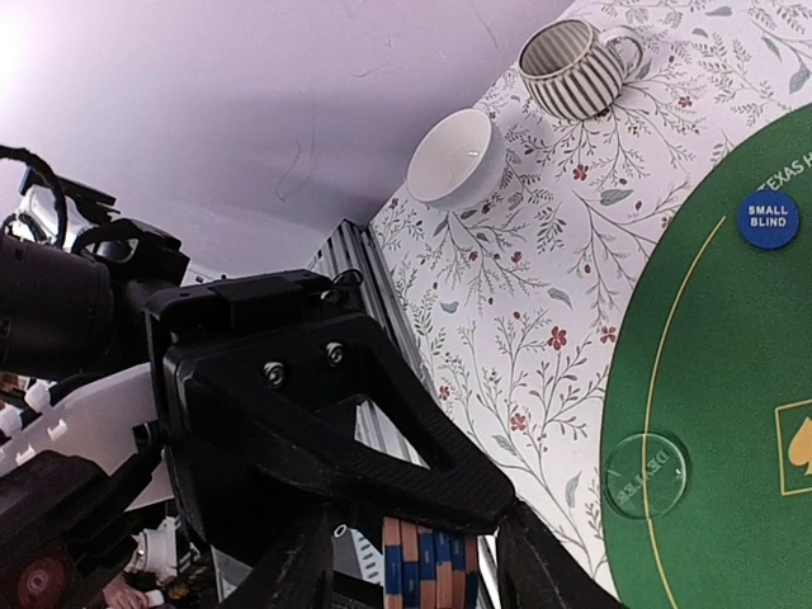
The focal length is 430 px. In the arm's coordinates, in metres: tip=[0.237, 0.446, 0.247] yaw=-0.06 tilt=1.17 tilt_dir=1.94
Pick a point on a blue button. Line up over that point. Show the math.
Blue button: pixel (768, 212)
Where the gripper would land: (413, 523)
Offset right in the image ≈ 0.140 m
Offset up in the image ≈ 0.166 m
Image right, in the arm's axes = (cos(yaw), sin(yaw)) = (cos(-0.06), sin(-0.06)) = (0.998, -0.060)
Image up, in the arm's axes = (-sin(yaw), cos(yaw)) = (0.060, 0.998)
Move = offset right × image right + offset up × image up = 0.140 × (0.998, -0.060) + 0.166 × (0.060, 0.998) = (0.150, 0.157) m
Goal = tip + move = (0.237, 0.446) + (0.150, 0.157) = (0.387, 0.603) m
Length of the move = √(0.150² + 0.157²) = 0.217 m
Lined up before moving (within 0.02 m)? 0.217 ≥ 0.02, so no
